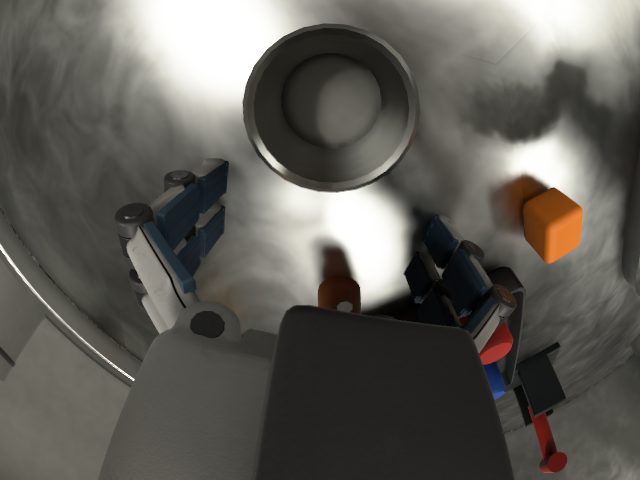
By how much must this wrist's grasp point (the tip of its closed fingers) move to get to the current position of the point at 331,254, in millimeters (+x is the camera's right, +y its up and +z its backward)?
(4, -20, -13)

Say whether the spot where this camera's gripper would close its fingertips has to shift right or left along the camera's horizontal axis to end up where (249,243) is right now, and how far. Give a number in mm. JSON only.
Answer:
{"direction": "left", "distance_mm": 48}

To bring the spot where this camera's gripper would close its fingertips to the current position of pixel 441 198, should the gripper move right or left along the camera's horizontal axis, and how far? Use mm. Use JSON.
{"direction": "right", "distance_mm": 66}

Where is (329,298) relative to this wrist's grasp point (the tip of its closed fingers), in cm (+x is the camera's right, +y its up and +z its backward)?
(0.2, -4.7, -0.9)

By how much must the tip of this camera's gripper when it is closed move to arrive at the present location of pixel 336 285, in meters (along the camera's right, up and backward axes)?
(0.007, -0.040, -0.015)

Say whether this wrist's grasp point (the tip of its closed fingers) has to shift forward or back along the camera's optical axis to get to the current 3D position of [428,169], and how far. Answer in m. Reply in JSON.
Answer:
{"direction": "back", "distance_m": 0.021}

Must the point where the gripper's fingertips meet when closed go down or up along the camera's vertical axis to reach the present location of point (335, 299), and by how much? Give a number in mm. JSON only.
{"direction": "down", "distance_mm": 47}

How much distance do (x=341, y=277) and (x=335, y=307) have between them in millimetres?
25

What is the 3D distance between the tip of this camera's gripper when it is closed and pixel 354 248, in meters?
0.026

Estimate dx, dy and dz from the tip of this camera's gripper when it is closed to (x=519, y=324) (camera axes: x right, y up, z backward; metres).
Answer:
(0.163, -0.081, -0.016)

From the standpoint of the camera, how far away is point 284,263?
0.550 feet

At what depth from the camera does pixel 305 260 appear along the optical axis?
166mm

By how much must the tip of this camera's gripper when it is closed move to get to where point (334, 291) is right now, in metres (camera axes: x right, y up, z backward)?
(0.005, -0.043, -0.012)

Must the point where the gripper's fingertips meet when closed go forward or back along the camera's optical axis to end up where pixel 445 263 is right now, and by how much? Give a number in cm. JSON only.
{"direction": "back", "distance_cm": 2.1}

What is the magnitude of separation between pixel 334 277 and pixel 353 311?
29 millimetres

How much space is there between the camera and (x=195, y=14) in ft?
0.275

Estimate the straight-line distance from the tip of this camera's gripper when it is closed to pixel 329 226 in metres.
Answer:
0.004

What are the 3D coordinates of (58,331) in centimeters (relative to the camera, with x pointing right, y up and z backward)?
(-398.6, -139.5, -234.9)

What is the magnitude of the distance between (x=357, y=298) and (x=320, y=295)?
0.080ft

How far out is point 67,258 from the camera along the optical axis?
7.14 inches
